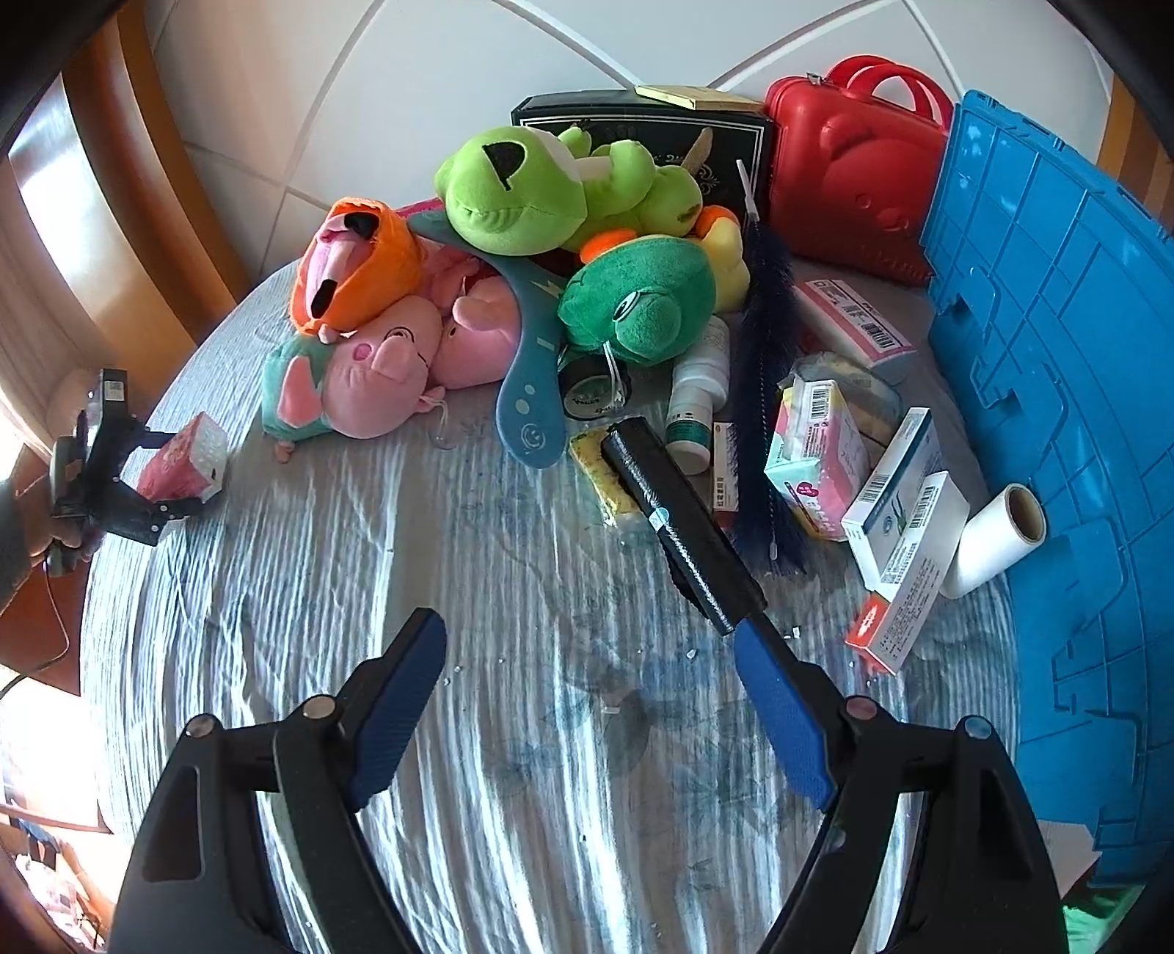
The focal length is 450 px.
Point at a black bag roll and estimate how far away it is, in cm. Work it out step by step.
Location: (703, 561)
Endpoints: (659, 537), (705, 506)
Size in pixels = sqrt((705 - 659)**2 + (537 - 506)**2) = 55 px
Physical size ~ 3.4 cm
Distance = focal length * physical size / size in pixels = 450 * 3.4 / 55 = 27.8 cm
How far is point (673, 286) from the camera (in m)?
0.253
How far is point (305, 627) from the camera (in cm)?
27.9
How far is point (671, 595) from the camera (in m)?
0.282
